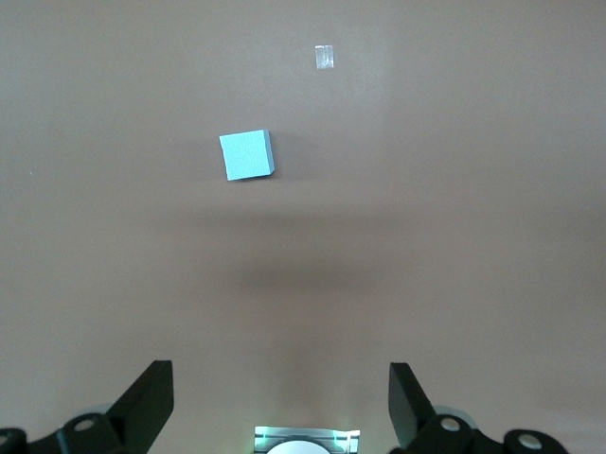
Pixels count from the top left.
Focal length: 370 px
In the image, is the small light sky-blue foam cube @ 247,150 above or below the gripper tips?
Above
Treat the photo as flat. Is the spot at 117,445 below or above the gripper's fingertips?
Below
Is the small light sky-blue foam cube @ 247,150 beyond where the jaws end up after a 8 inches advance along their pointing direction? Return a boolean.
True
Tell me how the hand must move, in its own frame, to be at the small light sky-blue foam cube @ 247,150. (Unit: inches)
left by 2.7 / up by 5.6 / forward by 13.7
